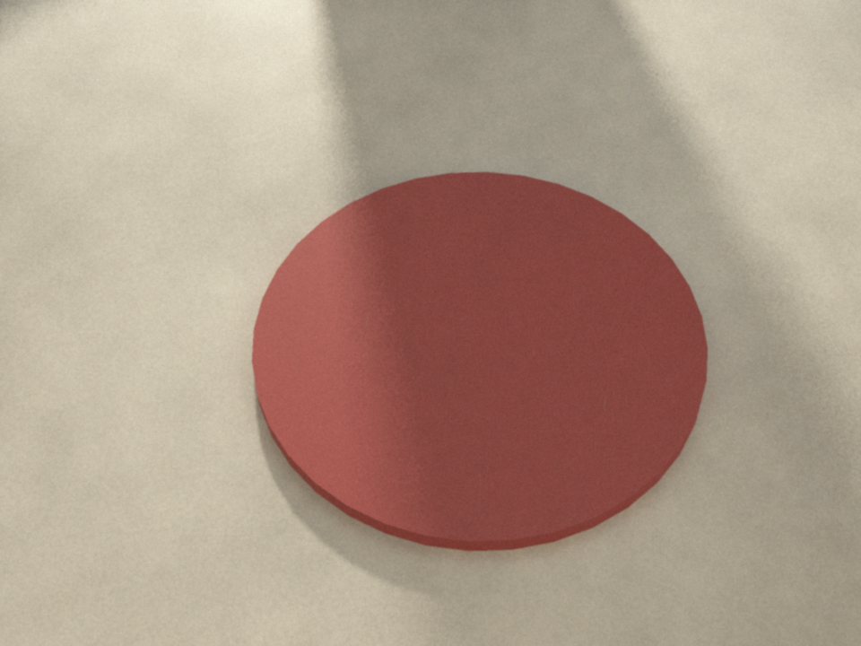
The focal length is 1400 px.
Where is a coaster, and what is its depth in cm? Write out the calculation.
Pixel: (479, 361)
Endpoints: (252, 361), (707, 361)
Apparent span = 707 - 252 = 455 px
Actual span: about 9.4 cm
Distance = focal length * actual span / apparent span = 1400 * 9.4 / 455 = 28.9 cm
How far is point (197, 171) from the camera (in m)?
0.329
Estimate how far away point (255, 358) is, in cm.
29.2
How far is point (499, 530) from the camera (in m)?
0.267
